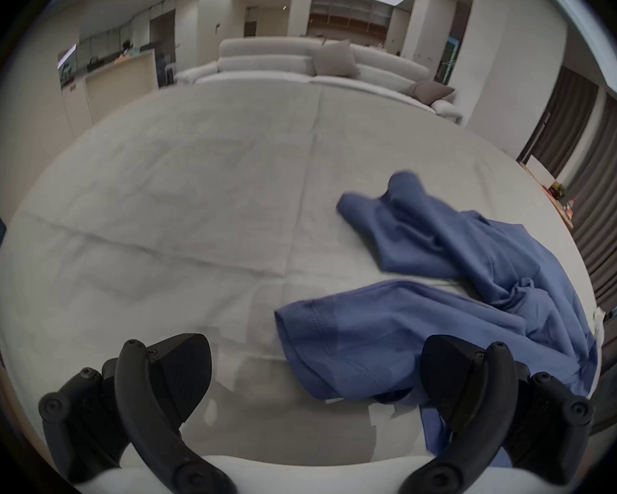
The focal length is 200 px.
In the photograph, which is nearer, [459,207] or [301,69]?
[459,207]

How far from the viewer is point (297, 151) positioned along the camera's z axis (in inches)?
8.91

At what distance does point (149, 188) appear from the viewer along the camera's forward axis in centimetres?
17.0

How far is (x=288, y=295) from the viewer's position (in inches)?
4.97

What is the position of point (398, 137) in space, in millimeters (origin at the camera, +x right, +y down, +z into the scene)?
(163, -201, 306)

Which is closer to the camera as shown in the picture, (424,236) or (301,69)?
(424,236)

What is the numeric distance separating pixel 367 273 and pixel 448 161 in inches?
12.48

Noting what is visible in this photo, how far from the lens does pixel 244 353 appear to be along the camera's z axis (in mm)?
103

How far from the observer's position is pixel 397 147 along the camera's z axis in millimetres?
274

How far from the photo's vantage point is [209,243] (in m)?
0.142

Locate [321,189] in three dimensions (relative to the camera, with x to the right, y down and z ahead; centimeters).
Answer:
(1.3, -5.6, 18.8)

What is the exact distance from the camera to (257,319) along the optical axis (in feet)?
0.379

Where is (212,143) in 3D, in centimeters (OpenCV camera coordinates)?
(-13.2, -13.9, 22.7)

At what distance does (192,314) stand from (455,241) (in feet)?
0.655

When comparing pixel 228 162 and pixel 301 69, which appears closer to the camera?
pixel 228 162

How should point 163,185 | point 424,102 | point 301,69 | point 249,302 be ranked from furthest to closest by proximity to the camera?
point 301,69 > point 424,102 > point 163,185 > point 249,302

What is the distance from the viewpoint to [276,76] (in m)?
1.320

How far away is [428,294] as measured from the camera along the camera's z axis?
0.103 meters

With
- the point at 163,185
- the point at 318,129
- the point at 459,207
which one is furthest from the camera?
the point at 318,129

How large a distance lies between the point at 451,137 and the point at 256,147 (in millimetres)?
529

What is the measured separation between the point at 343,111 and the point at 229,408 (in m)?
0.478

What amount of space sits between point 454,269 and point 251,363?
0.539 ft

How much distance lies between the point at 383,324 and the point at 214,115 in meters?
0.409
